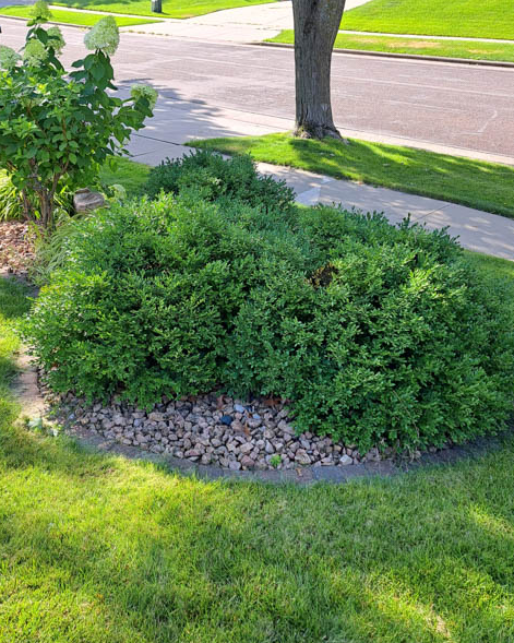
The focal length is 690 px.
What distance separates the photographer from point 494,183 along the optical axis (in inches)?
370

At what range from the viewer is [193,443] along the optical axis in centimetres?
405

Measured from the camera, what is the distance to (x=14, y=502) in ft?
11.3

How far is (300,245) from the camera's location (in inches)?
197

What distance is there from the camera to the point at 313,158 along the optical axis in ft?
33.9

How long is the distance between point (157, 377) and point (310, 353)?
3.11ft

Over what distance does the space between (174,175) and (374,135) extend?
7.48 metres

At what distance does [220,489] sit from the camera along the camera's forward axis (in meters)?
3.61

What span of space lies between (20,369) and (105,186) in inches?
98.1

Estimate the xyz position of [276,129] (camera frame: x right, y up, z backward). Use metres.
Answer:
(0.38, 3.67, -12.93)

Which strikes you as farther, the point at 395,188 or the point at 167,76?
the point at 167,76

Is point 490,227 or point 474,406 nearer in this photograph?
point 474,406

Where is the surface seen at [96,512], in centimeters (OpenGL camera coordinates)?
(-78, -92, -340)

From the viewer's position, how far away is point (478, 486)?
3.63 meters

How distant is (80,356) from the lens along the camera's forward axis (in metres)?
4.20

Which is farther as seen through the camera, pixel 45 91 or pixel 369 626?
pixel 45 91

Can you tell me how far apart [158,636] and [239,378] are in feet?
5.93

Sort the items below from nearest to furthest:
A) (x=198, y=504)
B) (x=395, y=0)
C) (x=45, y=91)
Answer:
1. (x=198, y=504)
2. (x=45, y=91)
3. (x=395, y=0)

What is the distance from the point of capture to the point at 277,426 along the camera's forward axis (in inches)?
164

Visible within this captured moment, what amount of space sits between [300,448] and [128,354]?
1158 millimetres

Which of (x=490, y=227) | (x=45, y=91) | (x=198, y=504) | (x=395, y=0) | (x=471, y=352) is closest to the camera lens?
(x=198, y=504)

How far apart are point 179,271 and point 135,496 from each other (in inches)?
62.2

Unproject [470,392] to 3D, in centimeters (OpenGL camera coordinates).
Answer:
(120, -40, -390)
